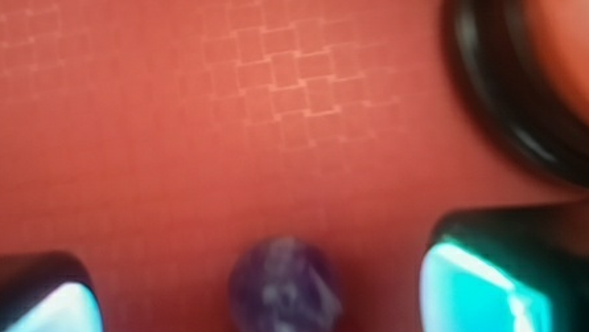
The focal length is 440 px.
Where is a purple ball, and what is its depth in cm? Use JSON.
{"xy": [285, 307], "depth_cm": 8.9}
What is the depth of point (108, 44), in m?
0.121
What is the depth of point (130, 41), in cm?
12.2
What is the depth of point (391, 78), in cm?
12.4
